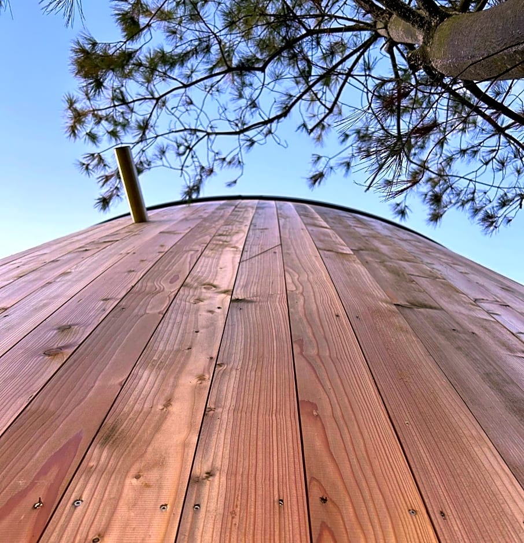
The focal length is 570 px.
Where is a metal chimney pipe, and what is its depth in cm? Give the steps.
Position in the image: (131, 183)
Endpoints: (121, 147), (141, 222)
Apparent size = sqrt((141 - 121)^2 + (222 - 147)^2) = 78 px
Actual size ≈ 52.0 cm
Distance from the camera = focal length * actual size / apparent size = 570 * 52.0 / 78 = 380.0 cm
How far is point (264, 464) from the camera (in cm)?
181.5
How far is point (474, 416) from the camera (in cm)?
193.9
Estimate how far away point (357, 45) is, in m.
3.993
